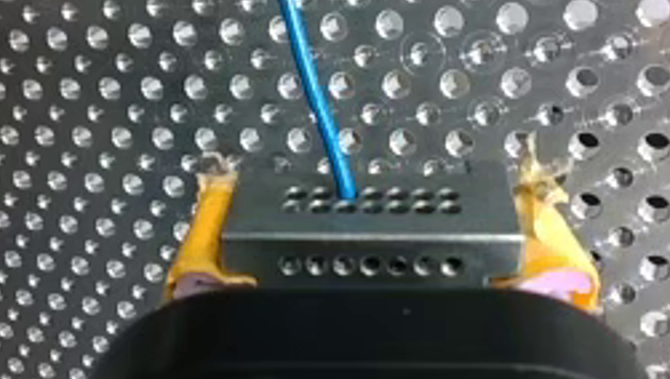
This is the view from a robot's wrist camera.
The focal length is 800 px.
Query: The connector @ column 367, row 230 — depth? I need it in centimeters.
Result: 11.7cm
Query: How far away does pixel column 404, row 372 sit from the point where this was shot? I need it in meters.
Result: 0.077m
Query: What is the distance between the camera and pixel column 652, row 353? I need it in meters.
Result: 0.261m
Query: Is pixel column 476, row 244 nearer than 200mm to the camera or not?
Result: yep
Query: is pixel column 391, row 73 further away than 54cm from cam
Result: nope
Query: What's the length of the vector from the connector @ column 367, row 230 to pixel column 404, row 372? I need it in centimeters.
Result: 4.2cm
